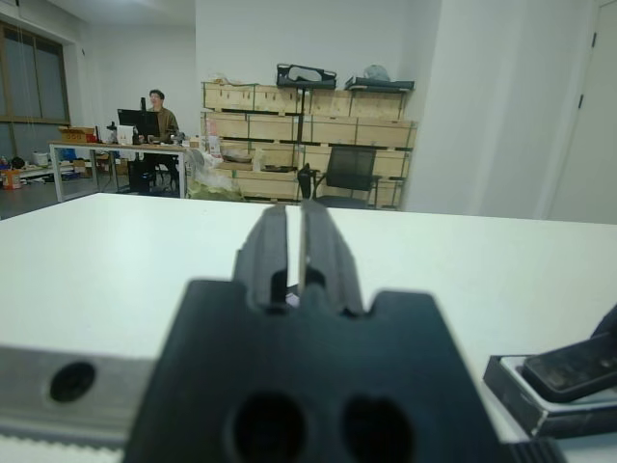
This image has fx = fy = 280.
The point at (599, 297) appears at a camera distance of 0.33 m.
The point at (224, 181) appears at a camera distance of 2.58 m.
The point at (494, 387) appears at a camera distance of 0.19 m.
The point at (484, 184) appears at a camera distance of 2.46 m.
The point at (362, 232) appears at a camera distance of 0.53 m.
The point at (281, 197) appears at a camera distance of 2.92 m.
